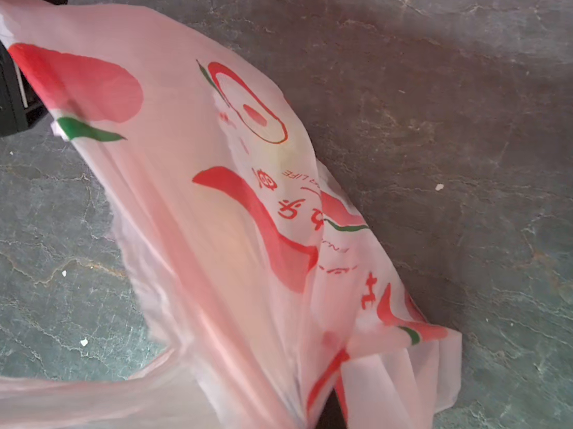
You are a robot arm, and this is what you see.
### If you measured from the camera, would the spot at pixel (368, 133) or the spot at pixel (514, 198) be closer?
the spot at pixel (514, 198)

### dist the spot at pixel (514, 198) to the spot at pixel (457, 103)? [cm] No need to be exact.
about 10 centimetres

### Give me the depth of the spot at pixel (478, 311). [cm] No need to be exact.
about 29 centimetres

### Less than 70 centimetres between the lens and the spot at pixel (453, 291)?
yes

